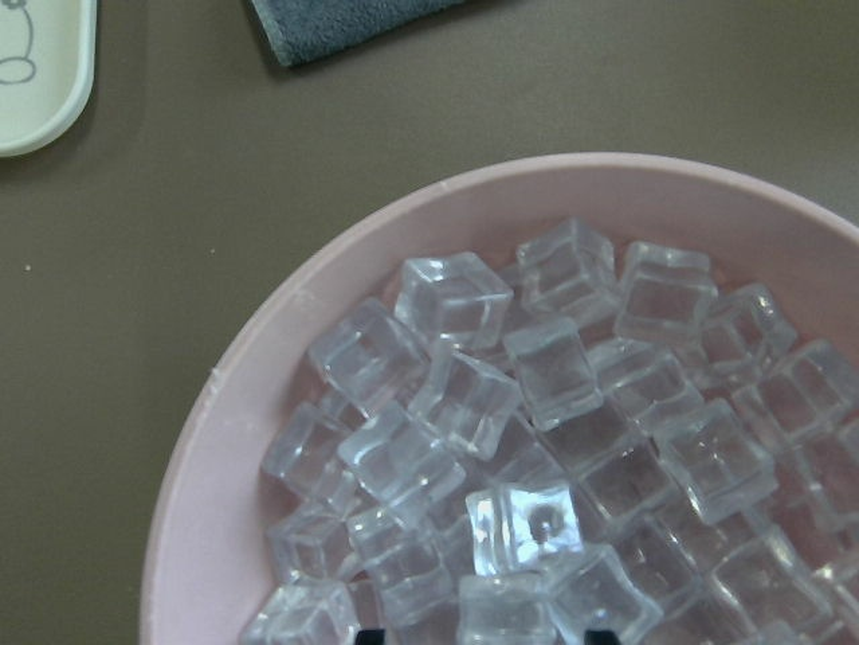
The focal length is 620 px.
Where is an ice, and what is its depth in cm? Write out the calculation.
Location: (454, 301)
Edges: (399, 296), (509, 303)
Span in pixels = √((509 - 399)² + (303 - 296)²) = 110 px
True span ≈ 3.0 cm
Distance from the camera = focal length · true span / span in pixels = 620 · 3.0 / 110 = 16.9 cm
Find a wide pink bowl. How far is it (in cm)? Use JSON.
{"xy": [207, 577], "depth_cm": 15.0}
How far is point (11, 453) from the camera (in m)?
0.238
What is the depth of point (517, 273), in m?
0.171
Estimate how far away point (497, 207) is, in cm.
15.2
